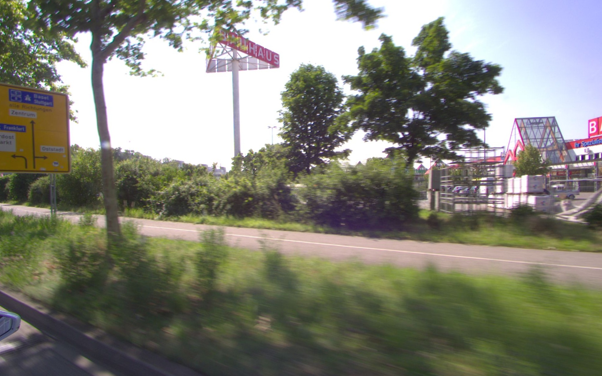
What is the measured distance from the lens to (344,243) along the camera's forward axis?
865 centimetres

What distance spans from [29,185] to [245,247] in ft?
163

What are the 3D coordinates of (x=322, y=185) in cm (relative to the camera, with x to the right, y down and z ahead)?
(89, -10, 1297)

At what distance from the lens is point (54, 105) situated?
501 inches

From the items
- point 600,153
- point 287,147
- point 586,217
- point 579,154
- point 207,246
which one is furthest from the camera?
point 579,154

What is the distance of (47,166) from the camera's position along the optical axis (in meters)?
12.5

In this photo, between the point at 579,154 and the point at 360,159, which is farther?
the point at 579,154

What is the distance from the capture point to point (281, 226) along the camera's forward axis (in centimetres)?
1200

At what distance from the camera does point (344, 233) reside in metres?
10.4

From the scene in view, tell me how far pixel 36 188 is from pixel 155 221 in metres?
31.8

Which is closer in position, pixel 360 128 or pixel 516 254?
pixel 516 254

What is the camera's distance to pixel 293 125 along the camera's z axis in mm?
20419

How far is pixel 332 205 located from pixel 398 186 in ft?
7.58

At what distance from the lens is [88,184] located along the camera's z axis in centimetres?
2788

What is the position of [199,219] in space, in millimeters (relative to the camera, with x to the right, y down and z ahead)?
(-4667, 1395, 14648)

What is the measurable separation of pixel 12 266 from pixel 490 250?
9591 millimetres

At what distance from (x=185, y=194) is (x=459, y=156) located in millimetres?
14149

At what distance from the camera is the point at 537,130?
66788 mm

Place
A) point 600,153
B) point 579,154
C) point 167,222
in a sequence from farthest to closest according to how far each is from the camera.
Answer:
point 579,154
point 600,153
point 167,222

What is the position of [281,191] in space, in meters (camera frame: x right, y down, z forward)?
(-0.89, 0.14, 14.73)

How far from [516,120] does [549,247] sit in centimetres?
7154

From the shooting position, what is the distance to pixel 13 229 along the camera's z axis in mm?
10452

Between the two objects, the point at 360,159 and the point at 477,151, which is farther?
the point at 477,151
